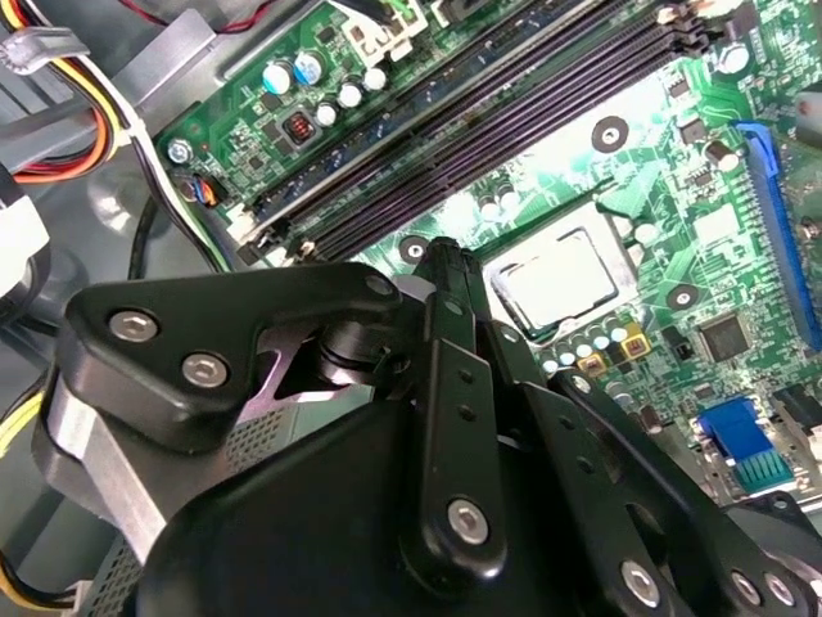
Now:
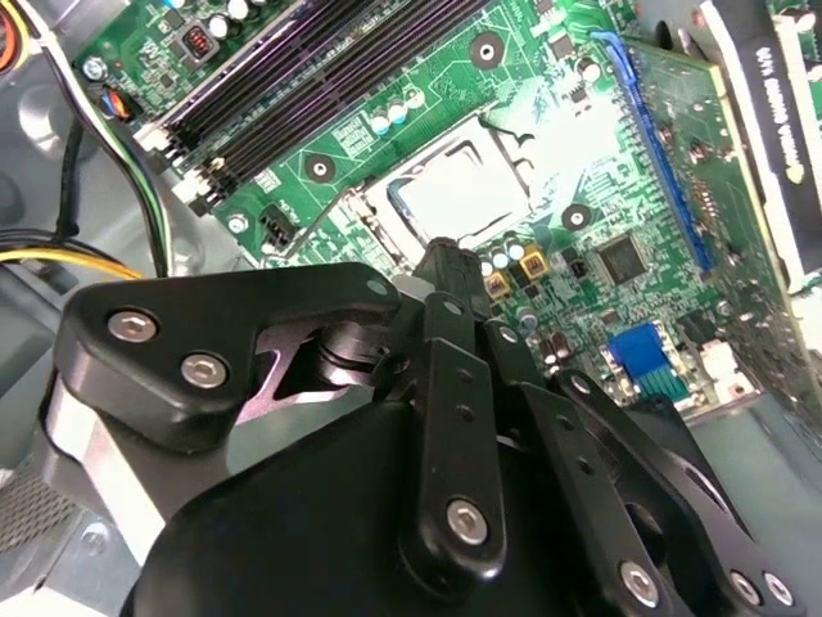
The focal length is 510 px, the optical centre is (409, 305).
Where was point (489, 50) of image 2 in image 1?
[613, 134]
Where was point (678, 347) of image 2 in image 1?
[772, 419]
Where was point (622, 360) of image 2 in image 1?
[713, 433]
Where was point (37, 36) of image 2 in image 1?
[127, 127]
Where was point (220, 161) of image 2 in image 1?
[310, 245]
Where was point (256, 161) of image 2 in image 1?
[349, 246]
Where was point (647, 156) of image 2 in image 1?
[767, 237]
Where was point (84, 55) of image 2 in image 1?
[168, 137]
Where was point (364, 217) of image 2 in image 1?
hidden
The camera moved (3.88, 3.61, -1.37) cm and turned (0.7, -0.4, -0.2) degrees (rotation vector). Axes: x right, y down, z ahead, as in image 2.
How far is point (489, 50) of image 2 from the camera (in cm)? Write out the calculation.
In image 1: (613, 134)
Lens distortion: small
With the camera's turn undone = (613, 134) rotated by (-0.7, 0.4, 0.2) degrees = (617, 141)
Disparity in x = 617 - 489 = 128 px
Pixels from centre = 617 - 409 = 208 px
Depth = (focal length × move right - pixels from centre × move ahead) / disparity = (510 × 3.88 - 208 × (-1.37)) / 128 = (1978.8 - (-284.96)) / 128 = 2263.76 / 128 = 17.7 cm
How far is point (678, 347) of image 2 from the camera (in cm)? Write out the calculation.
In image 1: (772, 419)
Lens distortion: small
With the camera's turn undone = (772, 419) rotated by (-0.7, 0.4, 0.2) degrees = (778, 427)
Disparity in x = 778 - 678 = 100 px
Pixels from centre = 778 - 409 = 369 px
Depth = (focal length × move right - pixels from centre × move ahead) / disparity = (510 × 3.88 - 369 × (-1.37)) / 100 = (1978.8 - (-505.53)) / 100 = 2484.33 / 100 = 24.8 cm
